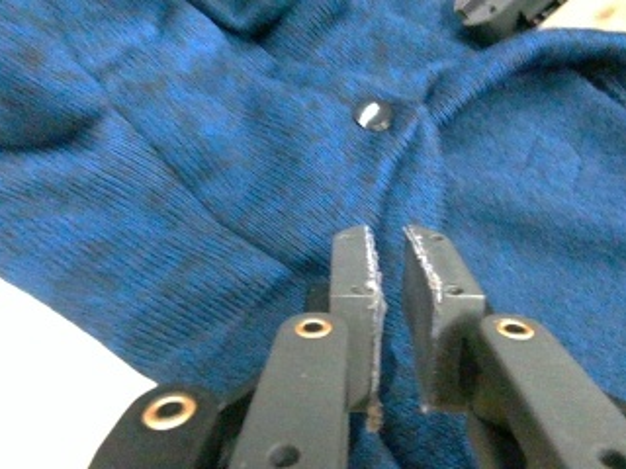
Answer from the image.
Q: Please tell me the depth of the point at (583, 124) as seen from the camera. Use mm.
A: 155 mm
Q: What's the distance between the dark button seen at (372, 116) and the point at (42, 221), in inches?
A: 4.0 in
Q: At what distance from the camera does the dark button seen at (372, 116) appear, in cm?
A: 13.8 cm
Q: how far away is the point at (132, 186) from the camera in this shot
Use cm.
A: 11.5 cm
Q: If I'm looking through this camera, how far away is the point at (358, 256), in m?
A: 0.088 m
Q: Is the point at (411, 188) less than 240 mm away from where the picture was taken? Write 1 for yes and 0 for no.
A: 1
